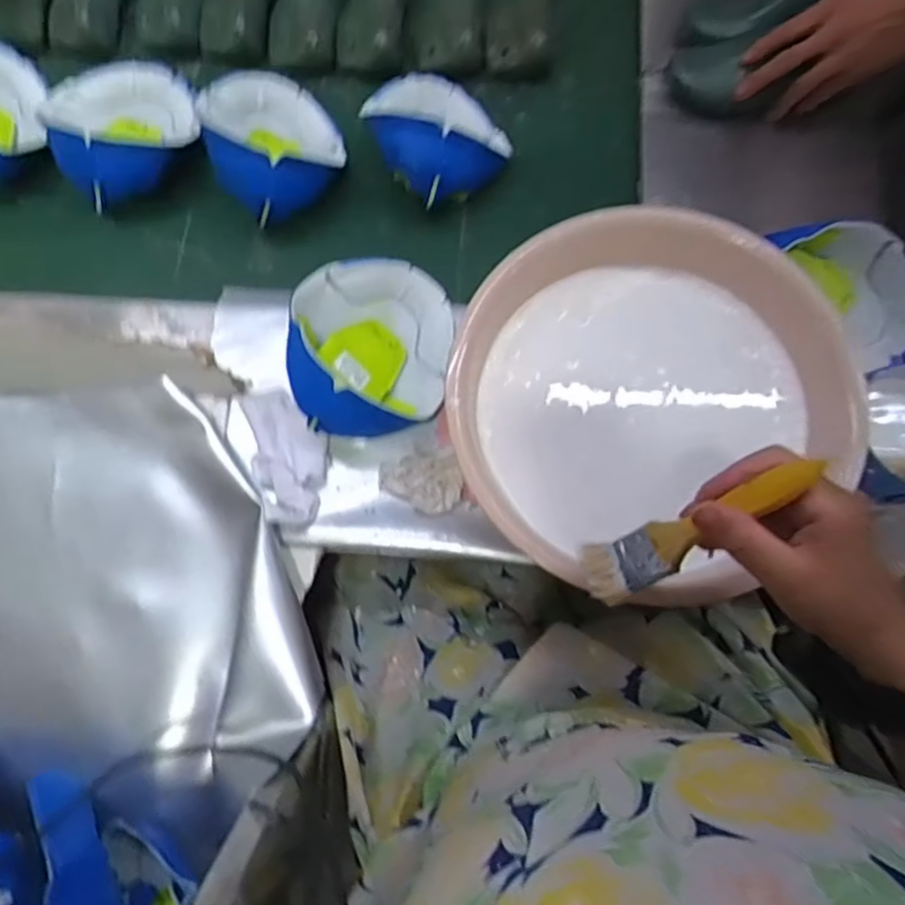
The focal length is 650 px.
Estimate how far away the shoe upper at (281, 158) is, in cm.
68.4
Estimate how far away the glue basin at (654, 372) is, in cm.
51.9
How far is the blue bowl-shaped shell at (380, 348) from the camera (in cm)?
58.4
